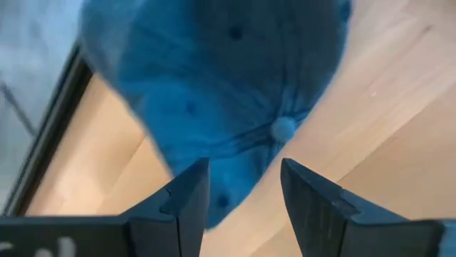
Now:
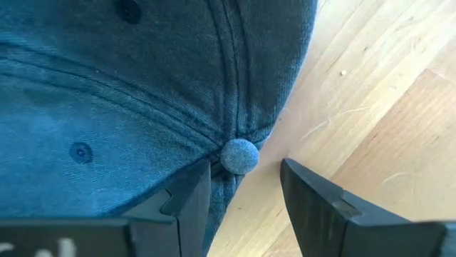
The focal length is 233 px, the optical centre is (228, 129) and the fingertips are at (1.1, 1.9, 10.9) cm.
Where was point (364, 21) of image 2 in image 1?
[390, 63]
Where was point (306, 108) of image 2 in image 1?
[340, 116]
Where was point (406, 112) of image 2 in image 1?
[418, 127]
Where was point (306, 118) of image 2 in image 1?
[339, 122]
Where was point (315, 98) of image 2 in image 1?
[348, 110]
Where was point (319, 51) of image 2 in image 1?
[357, 78]
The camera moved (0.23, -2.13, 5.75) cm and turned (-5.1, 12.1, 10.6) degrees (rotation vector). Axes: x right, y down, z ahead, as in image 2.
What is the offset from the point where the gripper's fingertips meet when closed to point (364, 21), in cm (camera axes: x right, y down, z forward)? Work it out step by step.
In image 1: (390, 63)
Lens distortion: small
Without the rotation = (390, 63) rotated by (5.1, -12.1, -10.6) degrees = (315, 26)
Shift in x = 315 − 364 = -49 px
Pixels from centre = 315 − 228 = 87 px
Depth = (focal length × move right − pixels from centre × move ahead) / shift = (233 × 0.23 − 87 × 5.75) / (-49) = (53.59 − 500.25) / (-49) = -446.66 / (-49) = 9.1 cm
Right of the camera = (x − centre x) × depth / focal length = (364 − 228) × 9.1 / 233 = 5.3 cm
Down from the camera = (y − centre y) × depth / focal length = (21 − 129) × 9.1 / 233 = -4.2 cm
Offset = (right, down, depth) − fingertips = (5.3, -4.2, 9.1) − (1.1, 1.9, 10.9) = (4.2, -6.1, -1.8) cm
Between the fingers? no
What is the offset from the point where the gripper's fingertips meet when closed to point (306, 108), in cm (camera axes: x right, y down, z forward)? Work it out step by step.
In image 1: (340, 116)
Lens distortion: small
Without the rotation = (340, 116) rotated by (5.1, -12.1, -10.6) degrees = (280, 82)
Shift in x = 280 − 306 = -26 px
Pixels from centre = 280 − 228 = 52 px
Depth = (focal length × move right − pixels from centre × move ahead) / shift = (233 × 0.23 − 52 × 5.75) / (-26) = (53.59 − 299) / (-26) = -245.41 / (-26) = 9.4 cm
Right of the camera = (x − centre x) × depth / focal length = (306 − 228) × 9.4 / 233 = 3.1 cm
Down from the camera = (y − centre y) × depth / focal length = (108 − 129) × 9.4 / 233 = -0.8 cm
Offset = (right, down, depth) − fingertips = (3.1, -0.8, 9.4) − (1.1, 1.9, 10.9) = (2.0, -2.7, -1.5) cm
Between the fingers? no
